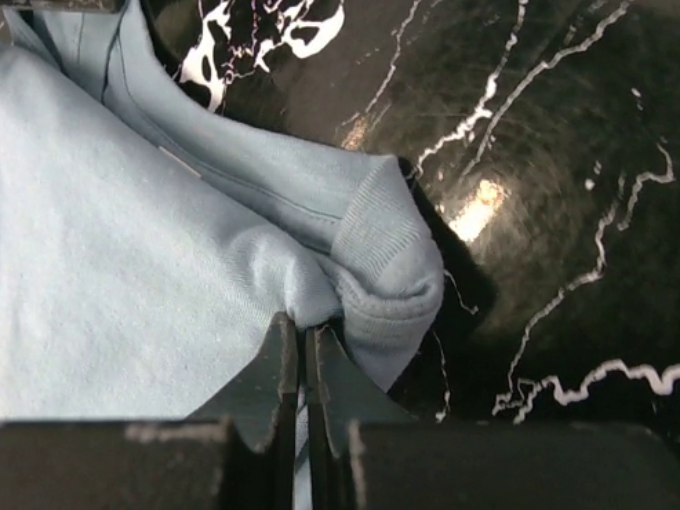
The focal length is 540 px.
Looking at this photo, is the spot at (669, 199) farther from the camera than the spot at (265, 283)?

no

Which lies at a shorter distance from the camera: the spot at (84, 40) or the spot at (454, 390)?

Going with the spot at (454, 390).

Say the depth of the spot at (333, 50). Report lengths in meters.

0.153 metres or so.

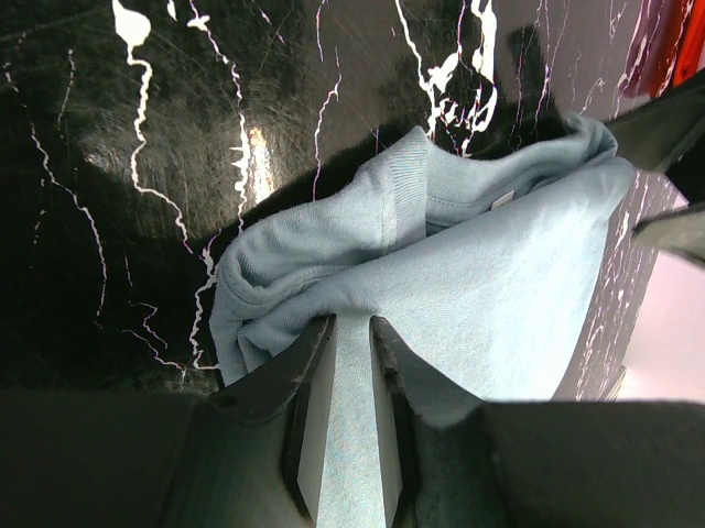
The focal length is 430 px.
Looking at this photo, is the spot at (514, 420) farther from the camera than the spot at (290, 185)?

no

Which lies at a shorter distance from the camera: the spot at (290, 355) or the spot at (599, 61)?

Going with the spot at (290, 355).

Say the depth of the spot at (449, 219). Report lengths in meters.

0.182 metres or so.

